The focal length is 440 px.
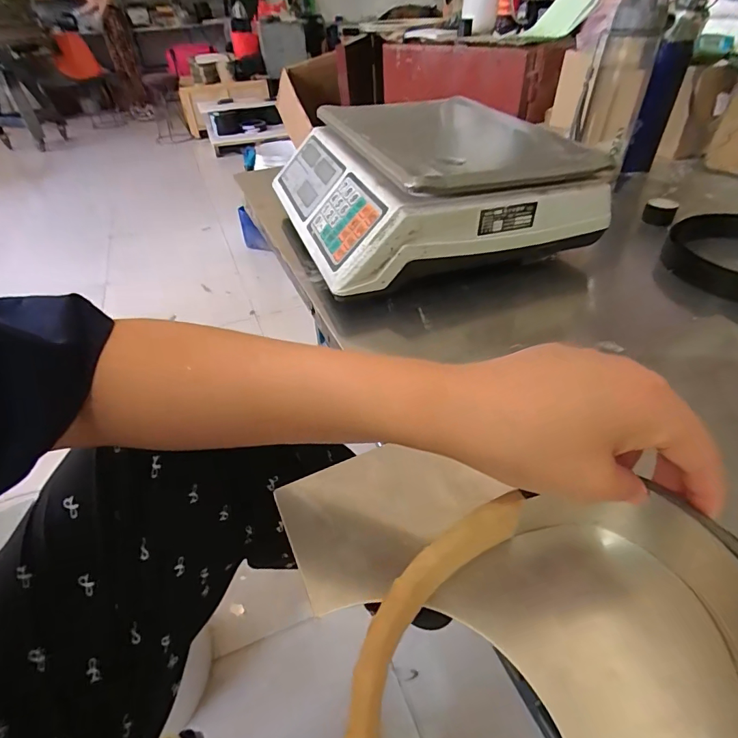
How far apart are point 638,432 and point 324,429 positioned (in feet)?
0.46

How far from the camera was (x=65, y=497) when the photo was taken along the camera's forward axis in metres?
0.33

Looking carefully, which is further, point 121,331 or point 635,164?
point 635,164

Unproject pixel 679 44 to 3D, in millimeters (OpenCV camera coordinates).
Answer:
(444, -463, 628)

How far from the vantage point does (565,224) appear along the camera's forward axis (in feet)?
1.52

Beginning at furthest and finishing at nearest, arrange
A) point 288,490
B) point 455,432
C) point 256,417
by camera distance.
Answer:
point 288,490 > point 256,417 > point 455,432

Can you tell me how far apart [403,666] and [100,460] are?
0.77 meters

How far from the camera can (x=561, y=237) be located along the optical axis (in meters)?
0.47

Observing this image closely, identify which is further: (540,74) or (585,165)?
(540,74)

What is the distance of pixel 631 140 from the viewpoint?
0.70 metres

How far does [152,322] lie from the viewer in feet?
0.84

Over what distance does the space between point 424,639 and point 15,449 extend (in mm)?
847

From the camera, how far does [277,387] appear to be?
8.43 inches

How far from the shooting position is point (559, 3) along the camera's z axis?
97.5cm

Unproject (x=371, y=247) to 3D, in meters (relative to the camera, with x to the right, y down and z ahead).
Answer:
(0.002, -0.116, 0.416)

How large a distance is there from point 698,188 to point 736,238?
0.24 m

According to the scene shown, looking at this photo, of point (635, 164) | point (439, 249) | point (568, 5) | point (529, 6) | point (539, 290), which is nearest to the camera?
point (439, 249)

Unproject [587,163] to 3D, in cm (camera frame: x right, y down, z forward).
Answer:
(21.8, -20.5, 43.9)

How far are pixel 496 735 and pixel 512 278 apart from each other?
77.0 centimetres

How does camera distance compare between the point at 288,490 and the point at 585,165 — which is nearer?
the point at 288,490

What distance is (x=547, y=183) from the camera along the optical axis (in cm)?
43.1

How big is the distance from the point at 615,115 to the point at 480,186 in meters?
0.42

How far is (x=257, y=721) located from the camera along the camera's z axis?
2.625 ft
